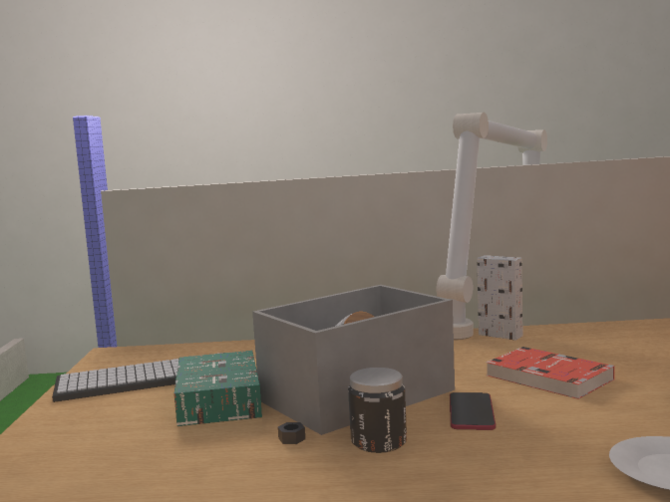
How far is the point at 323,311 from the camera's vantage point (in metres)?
1.348

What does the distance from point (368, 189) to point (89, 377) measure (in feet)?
2.803

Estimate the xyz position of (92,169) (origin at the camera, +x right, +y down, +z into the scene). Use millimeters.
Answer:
(-946, -317, 2695)

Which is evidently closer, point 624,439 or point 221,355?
point 624,439

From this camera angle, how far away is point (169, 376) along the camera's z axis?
1.402m

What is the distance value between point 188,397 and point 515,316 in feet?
2.517

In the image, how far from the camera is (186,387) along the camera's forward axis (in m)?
1.203

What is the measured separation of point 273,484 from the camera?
0.975 metres

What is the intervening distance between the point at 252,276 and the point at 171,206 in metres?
0.286

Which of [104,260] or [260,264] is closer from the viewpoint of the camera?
[260,264]

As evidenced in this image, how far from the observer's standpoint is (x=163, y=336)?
191.6cm

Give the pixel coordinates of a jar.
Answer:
(377,409)

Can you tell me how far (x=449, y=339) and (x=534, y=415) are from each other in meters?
0.198

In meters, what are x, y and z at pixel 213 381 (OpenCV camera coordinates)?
(-0.213, 0.231, 1.227)

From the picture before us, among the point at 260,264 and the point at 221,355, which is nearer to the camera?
the point at 221,355

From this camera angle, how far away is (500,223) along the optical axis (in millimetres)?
1887

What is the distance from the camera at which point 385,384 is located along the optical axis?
41.01 inches

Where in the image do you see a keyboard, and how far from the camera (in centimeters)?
(115, 379), 139.3 centimeters

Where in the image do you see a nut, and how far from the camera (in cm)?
(291, 433), 109.8 cm

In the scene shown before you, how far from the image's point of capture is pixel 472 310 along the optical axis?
1.923m
